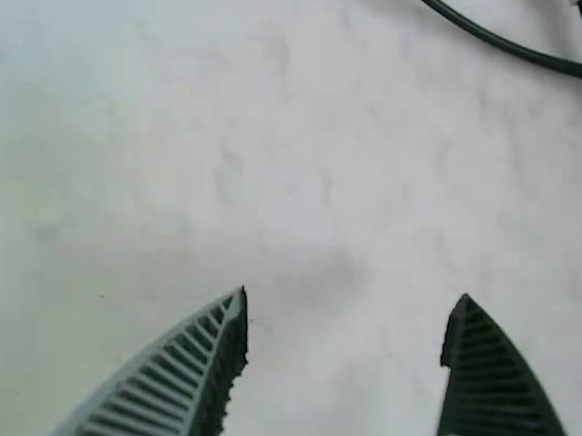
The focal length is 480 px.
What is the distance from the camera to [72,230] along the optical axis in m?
0.18

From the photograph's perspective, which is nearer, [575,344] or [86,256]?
[575,344]

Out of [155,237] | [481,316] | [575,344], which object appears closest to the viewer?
[481,316]

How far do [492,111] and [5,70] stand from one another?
0.597 feet

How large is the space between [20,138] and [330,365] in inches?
5.68

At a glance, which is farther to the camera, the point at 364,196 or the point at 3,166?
the point at 3,166

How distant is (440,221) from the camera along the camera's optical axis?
158 millimetres

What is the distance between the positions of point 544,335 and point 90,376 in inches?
6.07

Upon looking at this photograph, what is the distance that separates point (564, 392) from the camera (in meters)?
0.15

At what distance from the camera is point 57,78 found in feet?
0.60

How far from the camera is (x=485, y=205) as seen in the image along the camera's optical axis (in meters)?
0.16

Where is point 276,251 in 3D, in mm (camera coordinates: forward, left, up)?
(165, 5, -12)

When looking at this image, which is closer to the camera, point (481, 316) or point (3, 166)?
point (481, 316)

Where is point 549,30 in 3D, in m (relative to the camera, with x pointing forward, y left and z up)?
(0.158, -0.084, 0.061)

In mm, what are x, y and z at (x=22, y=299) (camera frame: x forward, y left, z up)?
(178, 101, -31)

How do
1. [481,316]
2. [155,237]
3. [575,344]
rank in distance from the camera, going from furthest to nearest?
[155,237], [575,344], [481,316]

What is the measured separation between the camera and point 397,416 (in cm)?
15.6

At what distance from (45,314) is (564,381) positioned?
17.8 cm

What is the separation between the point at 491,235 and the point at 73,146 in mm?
152

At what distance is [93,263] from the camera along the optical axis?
0.572 feet

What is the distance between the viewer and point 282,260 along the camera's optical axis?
0.540 feet

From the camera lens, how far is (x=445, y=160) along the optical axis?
0.16 m
